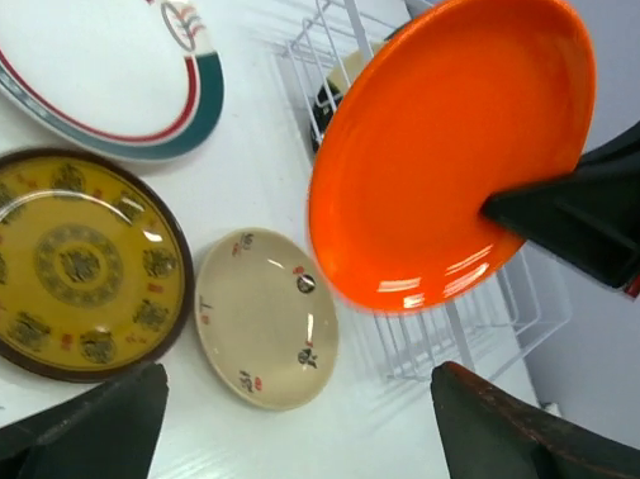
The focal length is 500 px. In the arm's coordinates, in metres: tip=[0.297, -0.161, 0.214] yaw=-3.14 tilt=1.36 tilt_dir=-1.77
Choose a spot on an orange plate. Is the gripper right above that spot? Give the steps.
Orange plate: at (472, 107)
Where the gripper would land: (68, 435)
Error right in the picture ~ 0.066 m
Error up in the picture ~ 0.120 m
Picture right, in the arm's axes = (cos(yaw), sin(yaw)) = (cos(-3.14), sin(-3.14)) = (-1.000, -0.002)
Picture up, in the arm's axes = (-sin(yaw), cos(yaw)) = (0.002, -1.000)
Move = error right * picture right + error up * picture up = 0.066 * (-1.000, -0.002) + 0.120 * (0.002, -1.000) = (-0.066, -0.120) m
Target = tip + move = (0.297, -0.161) + (-0.066, -0.120) = (0.231, -0.281) m
Length of the move = sqrt((-0.066)**2 + (-0.120)**2) = 0.137 m
Lined up (within 0.02 m)? 0.137 >= 0.02, so no
